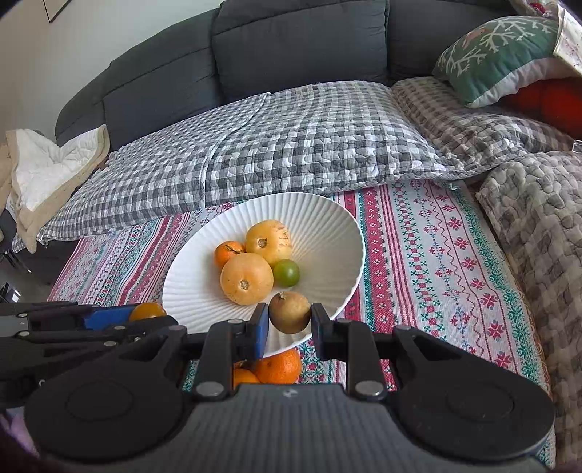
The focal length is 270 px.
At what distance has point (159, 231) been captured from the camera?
43.7 centimetres

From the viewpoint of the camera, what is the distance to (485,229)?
0.821 feet

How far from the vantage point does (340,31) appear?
1.933 feet

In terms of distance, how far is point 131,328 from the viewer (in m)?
0.130

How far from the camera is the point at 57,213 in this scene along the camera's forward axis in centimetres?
67.2

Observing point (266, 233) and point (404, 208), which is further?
point (404, 208)

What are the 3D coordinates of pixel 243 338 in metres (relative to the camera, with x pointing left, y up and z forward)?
(0.016, -0.034, 0.094)

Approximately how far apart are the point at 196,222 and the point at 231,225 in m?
0.106

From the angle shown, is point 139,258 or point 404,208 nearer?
point 404,208

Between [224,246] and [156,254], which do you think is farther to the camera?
[156,254]

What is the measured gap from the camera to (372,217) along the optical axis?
31.9 cm

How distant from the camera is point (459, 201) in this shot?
29.4 centimetres

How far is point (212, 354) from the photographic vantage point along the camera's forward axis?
0.072 m

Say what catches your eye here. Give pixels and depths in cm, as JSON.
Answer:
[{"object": "small brownish fruit", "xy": [290, 311], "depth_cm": 13.3}, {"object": "small mandarin", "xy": [227, 251], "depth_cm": 28.1}, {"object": "patterned cloth", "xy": [436, 254], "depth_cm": 25.3}, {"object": "green tomato", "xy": [286, 273], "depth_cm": 26.2}]

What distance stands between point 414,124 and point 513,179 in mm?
289

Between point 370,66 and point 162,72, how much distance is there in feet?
2.480

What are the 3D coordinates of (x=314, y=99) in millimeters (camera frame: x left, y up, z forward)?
(-64, 366, 599)

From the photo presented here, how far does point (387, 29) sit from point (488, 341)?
0.833 meters
